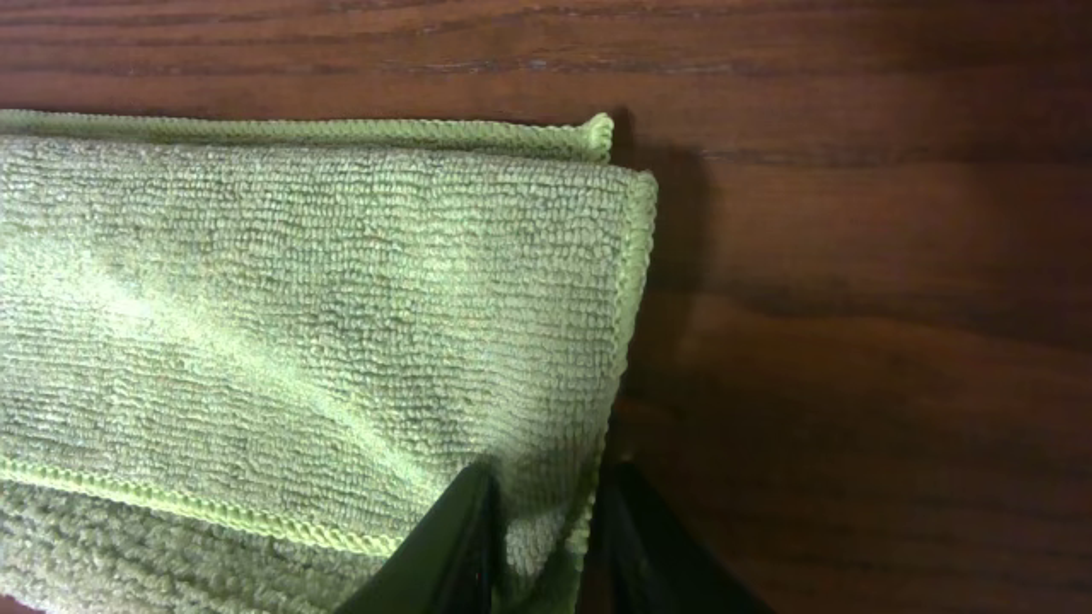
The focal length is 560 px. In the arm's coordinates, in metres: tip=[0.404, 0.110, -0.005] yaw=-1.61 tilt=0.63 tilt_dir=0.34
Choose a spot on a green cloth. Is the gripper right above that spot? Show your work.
Green cloth: at (319, 299)
Where the gripper would land: (540, 507)
Gap right in the picture ≈ -0.042 m
Gap up in the picture ≈ 0.037 m
Picture right, in the arm's axes = (cos(yaw), sin(yaw)) = (cos(-1.61), sin(-1.61)) = (-0.039, -0.999)
Picture up, in the arm's axes = (-sin(yaw), cos(yaw)) = (0.999, -0.039)
Move = gap right · picture right + gap up · picture up = -0.042 · (-0.039, -0.999) + 0.037 · (0.999, -0.039) = (0.039, 0.041) m
Goal = tip + move = (0.404, 0.110) + (0.039, 0.041) = (0.443, 0.151) m
Length of the move = √(0.039² + 0.041²) = 0.057 m
Lined up (within 0.02 m)? 0.057 ≥ 0.02, so no
